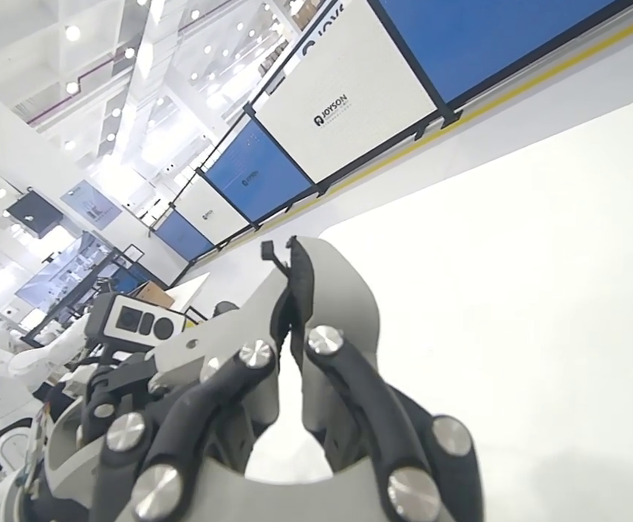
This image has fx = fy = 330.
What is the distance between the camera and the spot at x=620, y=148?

0.319 m.

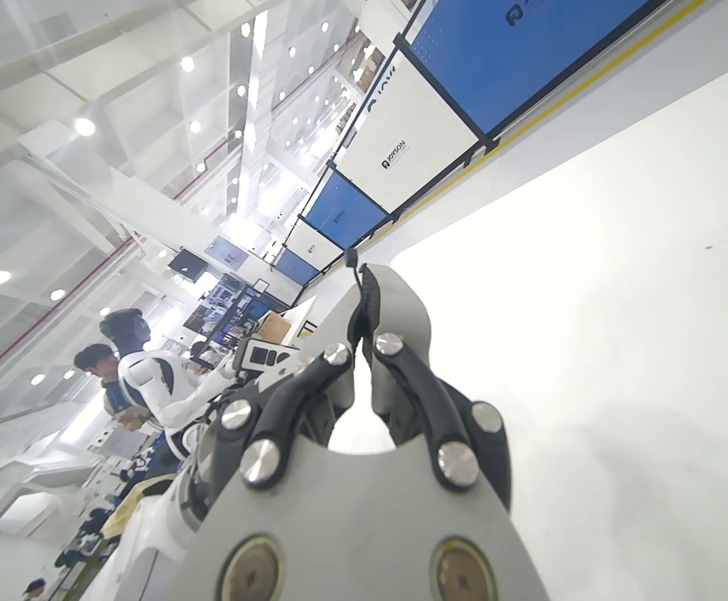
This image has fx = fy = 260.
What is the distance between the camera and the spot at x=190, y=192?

4.424 m.

